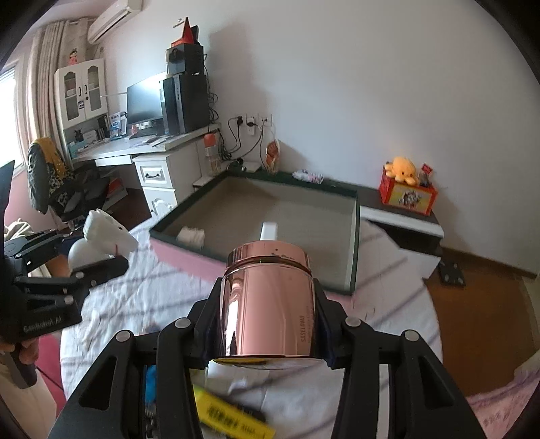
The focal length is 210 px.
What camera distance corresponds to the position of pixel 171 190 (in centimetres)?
103.7

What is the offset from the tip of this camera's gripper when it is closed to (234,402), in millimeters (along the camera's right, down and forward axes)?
(-30, 123, 15)

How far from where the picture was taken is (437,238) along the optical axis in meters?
0.832

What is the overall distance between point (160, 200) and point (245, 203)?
3.016ft

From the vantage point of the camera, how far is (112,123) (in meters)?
1.479

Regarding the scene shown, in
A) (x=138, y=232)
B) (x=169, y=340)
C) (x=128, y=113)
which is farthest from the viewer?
(x=128, y=113)

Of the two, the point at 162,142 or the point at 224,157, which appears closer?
the point at 162,142

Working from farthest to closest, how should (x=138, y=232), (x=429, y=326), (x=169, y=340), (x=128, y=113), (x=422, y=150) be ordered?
(x=128, y=113), (x=422, y=150), (x=138, y=232), (x=429, y=326), (x=169, y=340)

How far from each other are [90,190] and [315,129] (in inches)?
72.46

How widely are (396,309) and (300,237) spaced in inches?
7.24

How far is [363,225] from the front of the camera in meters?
0.354

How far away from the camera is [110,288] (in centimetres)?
24.1

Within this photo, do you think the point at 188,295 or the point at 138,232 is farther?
the point at 138,232

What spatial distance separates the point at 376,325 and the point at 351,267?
79 millimetres

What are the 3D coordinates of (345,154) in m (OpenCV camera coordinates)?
(0.479, -0.461, 1.132)

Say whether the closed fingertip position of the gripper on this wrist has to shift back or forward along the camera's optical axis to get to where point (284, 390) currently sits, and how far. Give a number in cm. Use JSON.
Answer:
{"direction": "forward", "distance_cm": 2.6}

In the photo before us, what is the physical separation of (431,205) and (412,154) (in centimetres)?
32.3

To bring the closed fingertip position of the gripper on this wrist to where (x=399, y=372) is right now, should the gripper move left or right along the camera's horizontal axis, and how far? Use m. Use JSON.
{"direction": "right", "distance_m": 0.046}

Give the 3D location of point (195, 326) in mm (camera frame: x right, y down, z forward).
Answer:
(-28, 38, 73)

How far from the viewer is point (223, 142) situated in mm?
1330

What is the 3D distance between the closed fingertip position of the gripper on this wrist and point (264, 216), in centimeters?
25.6

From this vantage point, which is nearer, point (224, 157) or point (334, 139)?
point (334, 139)

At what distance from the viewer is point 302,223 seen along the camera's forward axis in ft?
1.187

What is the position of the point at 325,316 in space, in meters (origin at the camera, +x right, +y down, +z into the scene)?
(0.024, 0.033, 0.075)

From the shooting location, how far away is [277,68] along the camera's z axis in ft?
3.095

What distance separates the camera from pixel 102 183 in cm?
144.0

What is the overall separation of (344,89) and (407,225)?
80.9 cm
